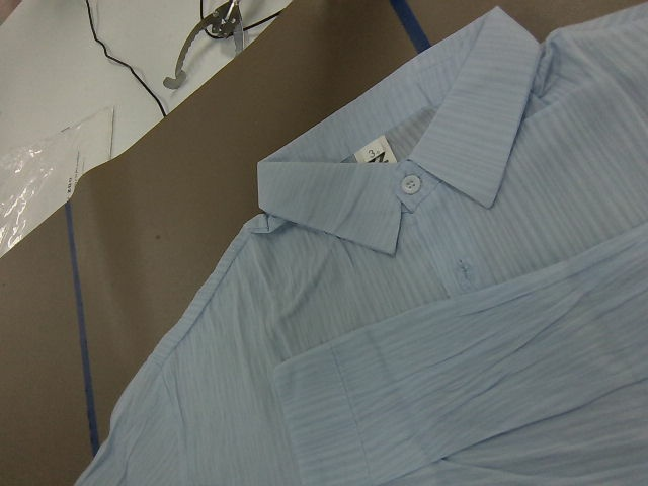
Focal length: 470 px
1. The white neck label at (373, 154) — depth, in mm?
around 330 millimeters
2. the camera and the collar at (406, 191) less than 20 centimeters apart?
no
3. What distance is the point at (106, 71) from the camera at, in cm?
around 74.1 centimeters
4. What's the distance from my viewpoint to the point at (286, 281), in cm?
around 34.5 centimeters
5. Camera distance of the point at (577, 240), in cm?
around 25.2 centimeters
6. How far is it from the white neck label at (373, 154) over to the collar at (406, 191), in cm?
around 4.1 centimeters
